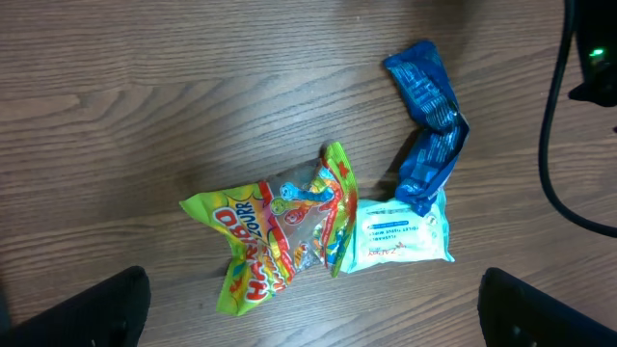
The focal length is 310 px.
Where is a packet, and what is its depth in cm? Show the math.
Pixel: (397, 236)
Edge pixels: (390, 200), (397, 261)
Size in the image = √((397 - 390)² + (261 - 200)²) = 61 px
Actual size ≈ 6.6 cm
Depth = focal length · actual size / size in the image = 310 · 6.6 / 61 = 33.5 cm
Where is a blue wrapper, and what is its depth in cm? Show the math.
Pixel: (416, 68)
Edge pixels: (421, 41), (435, 200)
Size in the image = √((435 - 421)² + (200 - 41)²) = 160 px
Actual size ≈ 16.8 cm
Depth = focal length · actual size / size in the image = 310 · 16.8 / 160 = 32.5 cm
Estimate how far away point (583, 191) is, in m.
0.412
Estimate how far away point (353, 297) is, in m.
0.367
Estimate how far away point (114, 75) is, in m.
0.290
